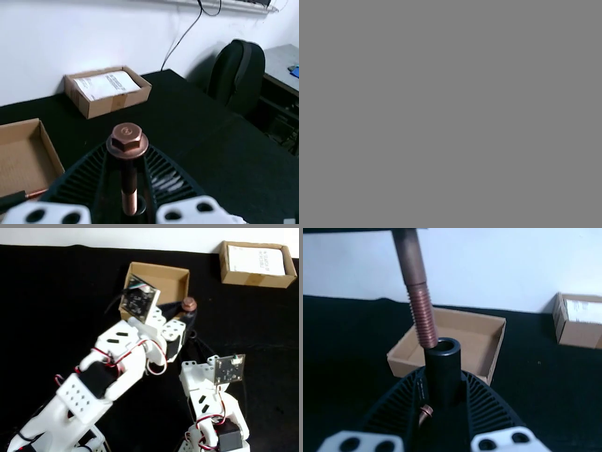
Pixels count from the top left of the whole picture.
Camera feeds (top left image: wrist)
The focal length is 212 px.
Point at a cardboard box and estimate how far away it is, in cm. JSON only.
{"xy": [25, 161], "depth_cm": 34.2}
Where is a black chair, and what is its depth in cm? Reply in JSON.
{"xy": [236, 75], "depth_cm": 95.9}
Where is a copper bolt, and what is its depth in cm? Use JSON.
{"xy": [127, 140], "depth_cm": 10.8}
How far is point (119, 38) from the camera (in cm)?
53.2
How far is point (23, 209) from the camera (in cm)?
7.2
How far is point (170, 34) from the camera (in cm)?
67.5
